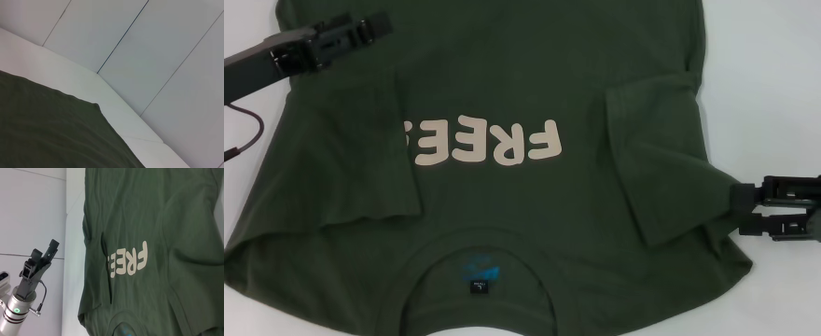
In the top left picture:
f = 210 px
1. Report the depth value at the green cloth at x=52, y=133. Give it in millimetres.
427 mm.
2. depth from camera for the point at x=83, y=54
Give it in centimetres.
115.8 cm.
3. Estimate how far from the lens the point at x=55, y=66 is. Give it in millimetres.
857 mm.
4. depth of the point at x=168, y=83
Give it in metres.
1.024 m.
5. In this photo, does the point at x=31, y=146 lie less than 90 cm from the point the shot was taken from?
Yes.
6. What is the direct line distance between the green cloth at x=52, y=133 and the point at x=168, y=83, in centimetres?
72.2 cm.
